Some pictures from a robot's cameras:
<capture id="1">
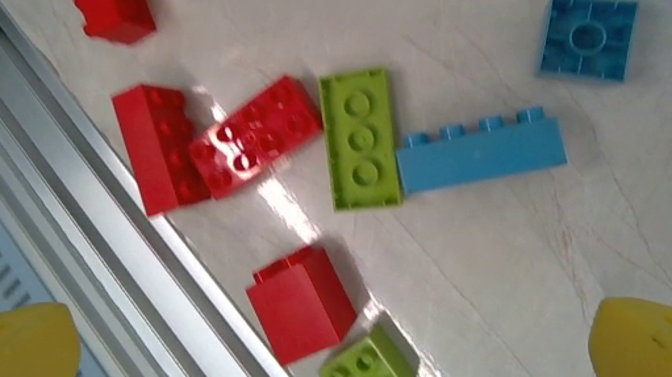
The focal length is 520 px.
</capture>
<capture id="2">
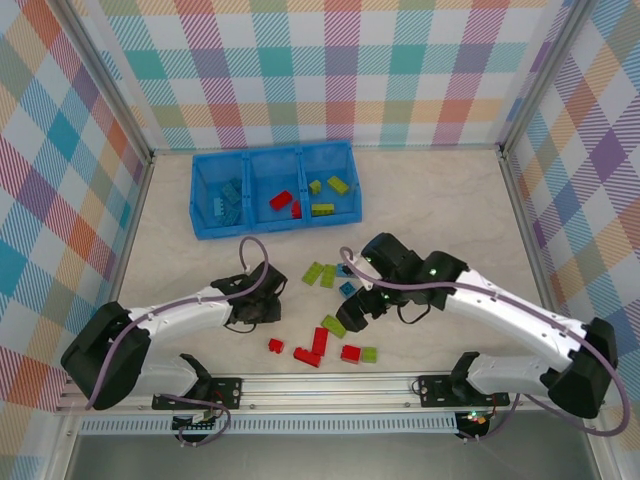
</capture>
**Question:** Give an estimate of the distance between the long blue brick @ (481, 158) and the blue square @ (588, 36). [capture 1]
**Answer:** 6.5 centimetres

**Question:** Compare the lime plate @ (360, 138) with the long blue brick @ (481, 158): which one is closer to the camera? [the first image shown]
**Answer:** the long blue brick

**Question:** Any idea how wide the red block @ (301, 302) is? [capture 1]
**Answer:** 4.2 centimetres

